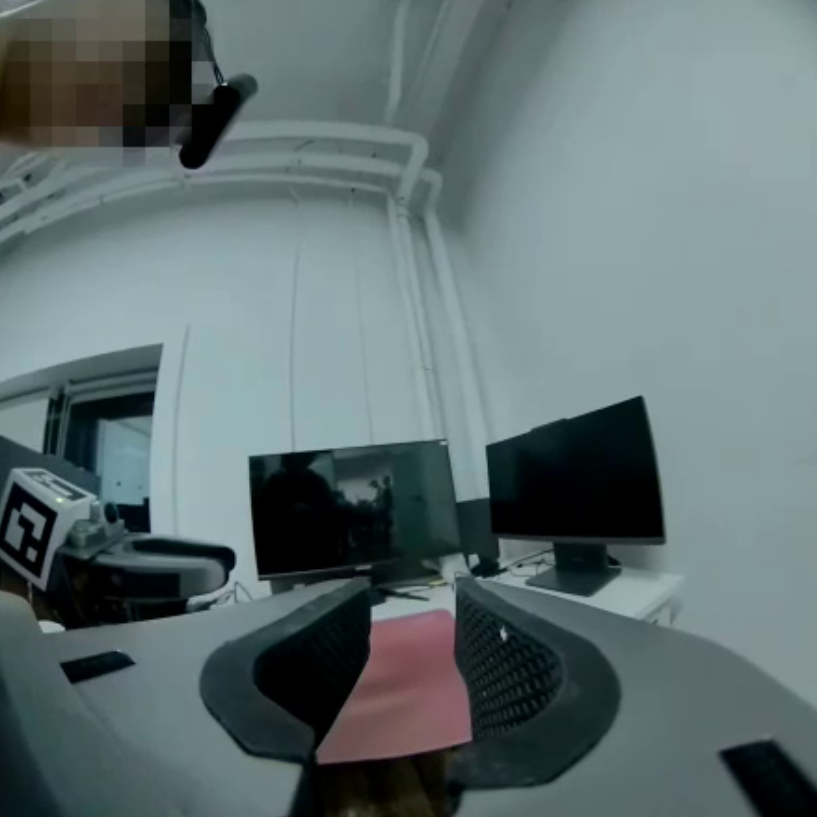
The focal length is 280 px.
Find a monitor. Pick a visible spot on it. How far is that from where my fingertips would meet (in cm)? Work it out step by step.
Where the fingertips would meet: pixel (387, 575), depth ≈ 10.7 cm
Monitor: pixel (358, 507), depth ≈ 80.8 cm
Ahead = object depth - fingertip depth = 80.8 - 10.7 = 70.1 cm
Right of the fingertips ≈ -13.0 cm
Down from the fingertips ≈ 13.5 cm
Total distance = √(ahead² + right² + down²) = √(70.1² + (-13.0)² + 13.5²) = 72.6 cm
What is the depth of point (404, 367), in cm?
122.9
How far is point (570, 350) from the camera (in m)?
0.91
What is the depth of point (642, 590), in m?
0.49
